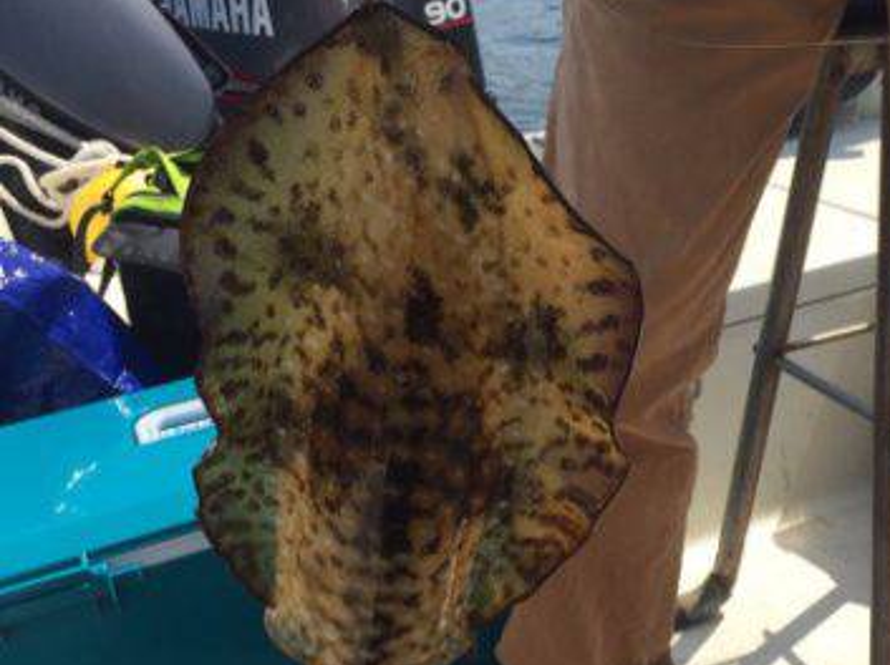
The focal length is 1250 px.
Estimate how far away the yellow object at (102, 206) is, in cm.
259.0
